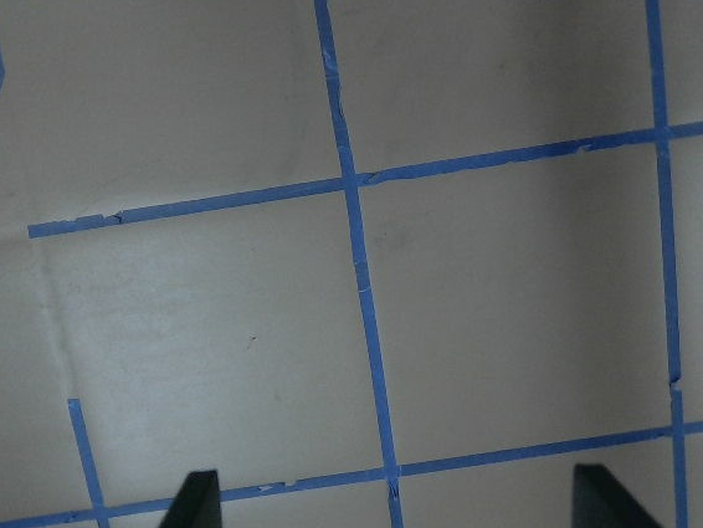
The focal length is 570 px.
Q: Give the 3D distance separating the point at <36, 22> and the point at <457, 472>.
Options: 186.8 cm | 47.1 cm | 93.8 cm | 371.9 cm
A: 47.1 cm
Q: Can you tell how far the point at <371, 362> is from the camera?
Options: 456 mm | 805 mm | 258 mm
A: 456 mm
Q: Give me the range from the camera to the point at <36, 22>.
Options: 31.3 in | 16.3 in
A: 16.3 in
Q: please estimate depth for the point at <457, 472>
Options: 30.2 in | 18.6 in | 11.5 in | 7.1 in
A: 18.6 in
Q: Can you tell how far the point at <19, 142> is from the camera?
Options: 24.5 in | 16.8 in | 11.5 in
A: 16.8 in
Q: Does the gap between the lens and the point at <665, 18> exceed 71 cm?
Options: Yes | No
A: No
